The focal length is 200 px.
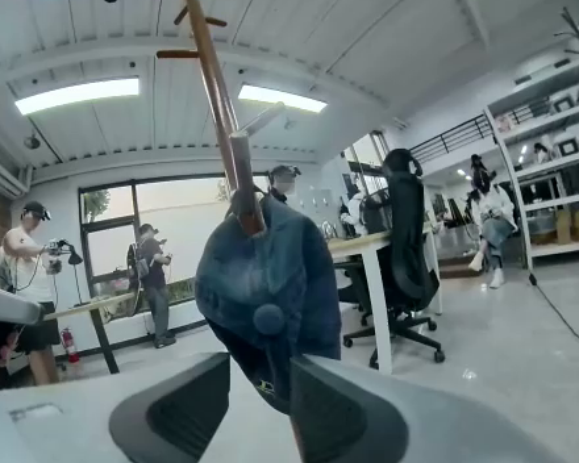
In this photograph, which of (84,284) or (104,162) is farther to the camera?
(104,162)

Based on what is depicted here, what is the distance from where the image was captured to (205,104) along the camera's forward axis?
226.6 cm

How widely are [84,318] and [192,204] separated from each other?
2.503m

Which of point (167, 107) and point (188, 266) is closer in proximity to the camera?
point (167, 107)

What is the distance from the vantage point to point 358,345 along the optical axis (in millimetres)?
1270

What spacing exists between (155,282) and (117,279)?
798mm

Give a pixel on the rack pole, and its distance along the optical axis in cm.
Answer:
(221,116), 25.2 cm

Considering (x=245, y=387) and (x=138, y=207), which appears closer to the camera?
(x=245, y=387)

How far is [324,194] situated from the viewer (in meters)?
3.872

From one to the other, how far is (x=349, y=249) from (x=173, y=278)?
2.856 m

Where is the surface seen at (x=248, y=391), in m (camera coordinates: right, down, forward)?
(-0.231, 0.987, 0.977)

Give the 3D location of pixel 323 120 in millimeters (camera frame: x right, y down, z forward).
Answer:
(623, -1964, 3372)

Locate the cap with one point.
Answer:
(265, 279)

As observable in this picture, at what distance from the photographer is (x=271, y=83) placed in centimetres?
228.5

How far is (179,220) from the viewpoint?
9.935ft

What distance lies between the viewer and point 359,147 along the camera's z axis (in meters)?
5.594

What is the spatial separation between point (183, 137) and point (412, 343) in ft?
11.928

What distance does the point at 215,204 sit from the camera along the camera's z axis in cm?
345.2

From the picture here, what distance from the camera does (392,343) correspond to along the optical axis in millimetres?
1167
